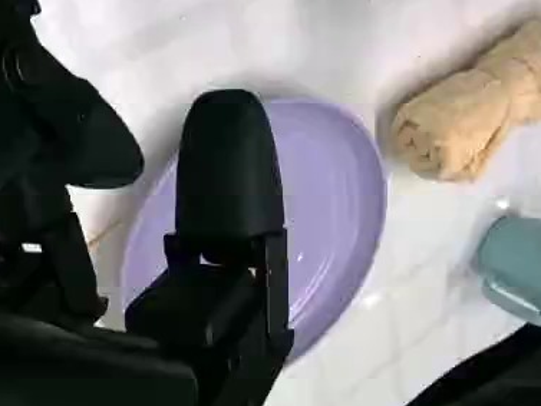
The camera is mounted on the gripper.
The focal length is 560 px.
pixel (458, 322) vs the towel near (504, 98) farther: pixel (458, 322)
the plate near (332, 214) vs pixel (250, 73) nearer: pixel (250, 73)
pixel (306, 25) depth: 321 millimeters
